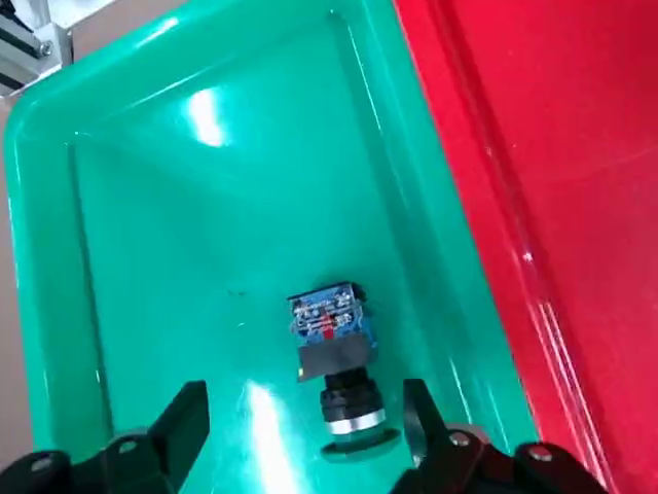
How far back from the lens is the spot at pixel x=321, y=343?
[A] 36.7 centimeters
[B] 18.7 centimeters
[B] 18.7 centimeters
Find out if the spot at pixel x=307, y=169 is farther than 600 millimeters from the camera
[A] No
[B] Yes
[A] No
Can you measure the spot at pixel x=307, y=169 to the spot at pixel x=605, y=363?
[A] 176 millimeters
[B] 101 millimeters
[A] 176 millimeters
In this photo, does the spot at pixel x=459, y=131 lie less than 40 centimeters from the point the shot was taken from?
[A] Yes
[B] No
[A] Yes
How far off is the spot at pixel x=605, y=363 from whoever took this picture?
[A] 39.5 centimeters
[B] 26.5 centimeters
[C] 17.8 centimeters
[C] 17.8 centimeters
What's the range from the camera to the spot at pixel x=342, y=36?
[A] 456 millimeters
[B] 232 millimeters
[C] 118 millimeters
[B] 232 millimeters
